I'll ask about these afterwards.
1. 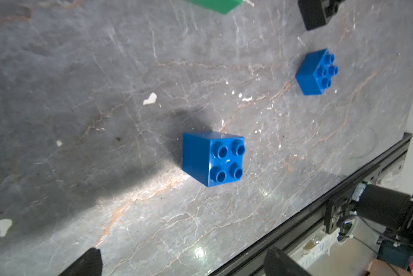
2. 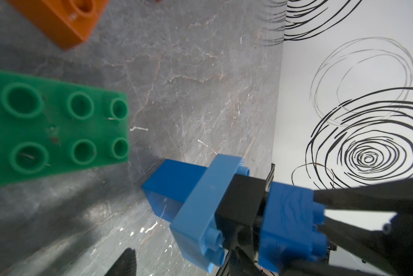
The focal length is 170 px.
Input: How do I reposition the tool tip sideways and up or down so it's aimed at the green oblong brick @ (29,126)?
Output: left: 4.8 cm and up: 7.1 cm
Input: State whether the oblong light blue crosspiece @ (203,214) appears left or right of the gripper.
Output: right
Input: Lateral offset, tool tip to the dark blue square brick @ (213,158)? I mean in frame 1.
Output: right: 2.1 cm
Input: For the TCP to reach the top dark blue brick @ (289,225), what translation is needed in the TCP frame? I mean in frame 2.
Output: right: 4.8 cm, up: 2.7 cm and back: 0.6 cm
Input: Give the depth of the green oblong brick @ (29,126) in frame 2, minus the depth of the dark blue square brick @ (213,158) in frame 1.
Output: -6.2 cm
